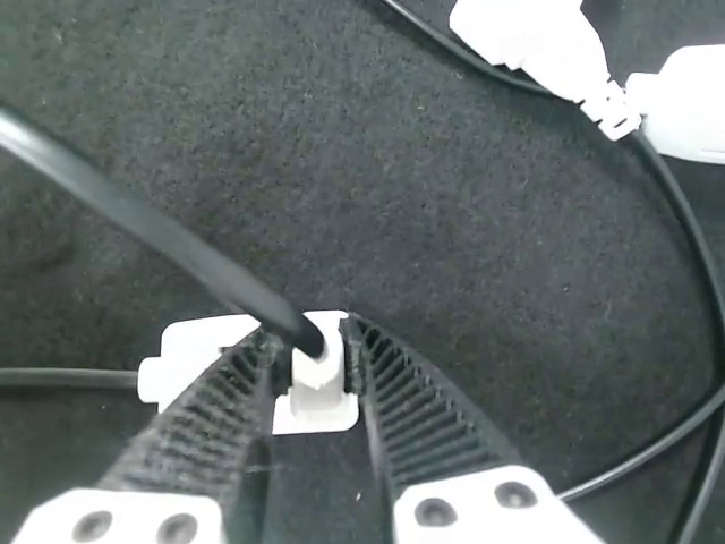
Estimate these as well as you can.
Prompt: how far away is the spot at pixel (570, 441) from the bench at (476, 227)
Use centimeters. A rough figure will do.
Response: That's roughly 6 centimeters.

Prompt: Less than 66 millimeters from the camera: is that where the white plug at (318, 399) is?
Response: No

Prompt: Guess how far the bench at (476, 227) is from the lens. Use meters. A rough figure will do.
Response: Roughly 0.15 meters from the viewpoint.

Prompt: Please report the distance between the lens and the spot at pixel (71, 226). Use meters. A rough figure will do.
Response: Approximately 0.15 meters.

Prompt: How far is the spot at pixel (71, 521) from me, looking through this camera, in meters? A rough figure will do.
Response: That's 0.07 meters.

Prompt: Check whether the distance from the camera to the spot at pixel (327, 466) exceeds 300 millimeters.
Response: No

